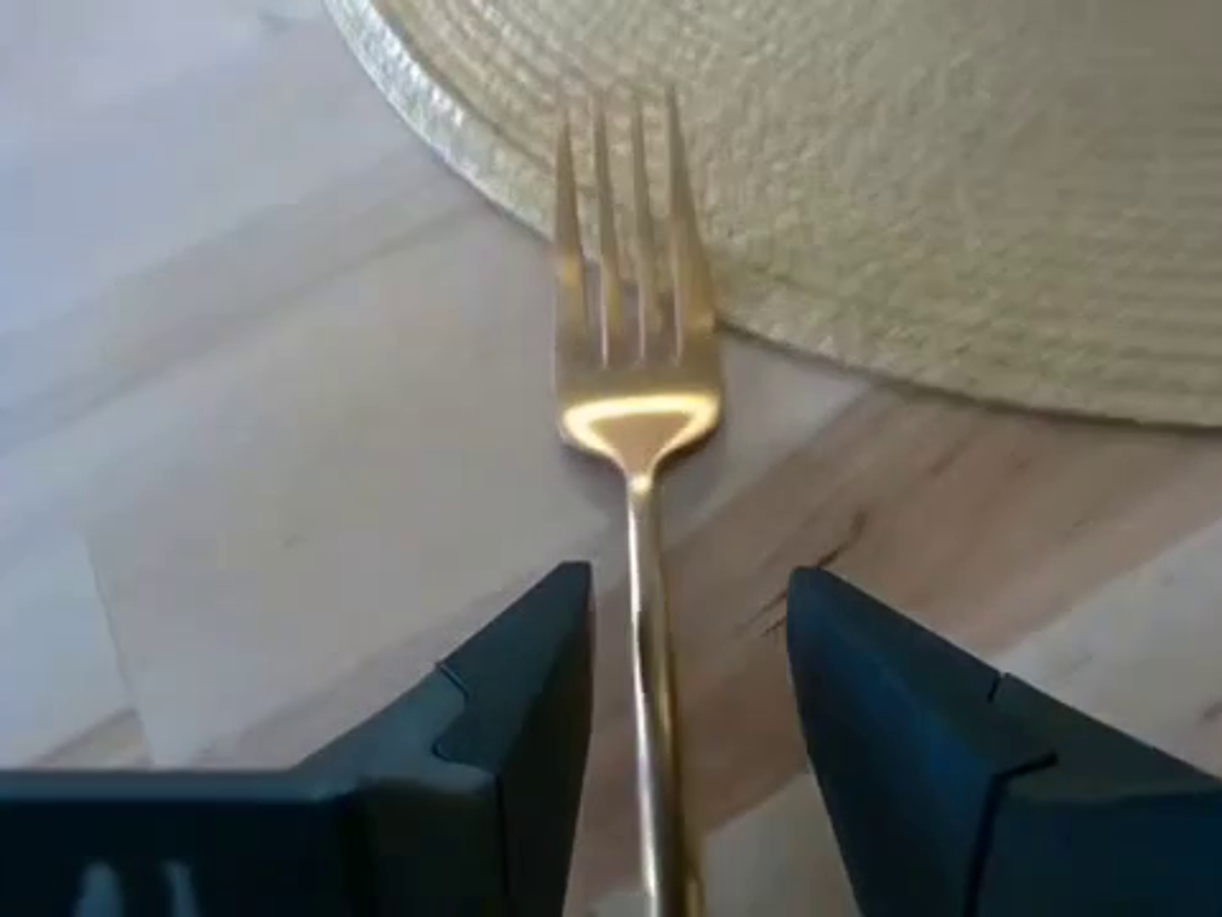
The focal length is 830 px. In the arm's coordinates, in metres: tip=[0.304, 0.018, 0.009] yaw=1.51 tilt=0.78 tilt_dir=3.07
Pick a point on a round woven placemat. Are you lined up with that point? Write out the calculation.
Round woven placemat: pixel (1032, 207)
Spot straight below the gripper: (694, 645)
Offset right in the picture: about 0.063 m
Offset up in the picture: about 0.076 m
Picture right, in the arm's axes = (cos(yaw), sin(yaw)) = (cos(1.51), sin(1.51)) = (0.061, 0.998)
Picture up, in the arm's axes = (-sin(yaw), cos(yaw)) = (-0.998, 0.061)
Move = offset right * picture right + offset up * picture up = 0.063 * (0.061, 0.998) + 0.076 * (-0.998, 0.061) = (-0.072, 0.068) m
Goal = tip + move = (0.304, 0.018) + (-0.072, 0.068) = (0.232, 0.086) m
Distance to move = sqrt((-0.072)^2 + 0.068^2) = 0.099 m
Lined up (within 0.02 m)? 0.099 >= 0.02, so no
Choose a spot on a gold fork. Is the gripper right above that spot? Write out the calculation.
Gold fork: pixel (637, 436)
Spot straight below the gripper: (694, 645)
Offset right in the picture: about -0.008 m
Offset up in the picture: about 0.033 m
Picture right, in the arm's axes = (cos(yaw), sin(yaw)) = (cos(1.51), sin(1.51)) = (0.061, 0.998)
Picture up, in the arm's axes = (-sin(yaw), cos(yaw)) = (-0.998, 0.061)
Move = offset right * picture right + offset up * picture up = -0.008 * (0.061, 0.998) + 0.033 * (-0.998, 0.061) = (-0.033, -0.006) m
Goal = tip + move = (0.304, 0.018) + (-0.033, -0.006) = (0.271, 0.012) m
Distance to move = sqrt((-0.033)^2 + (-0.006)^2) = 0.034 m
Lined up (within 0.02 m)? 0.034 >= 0.02, so no
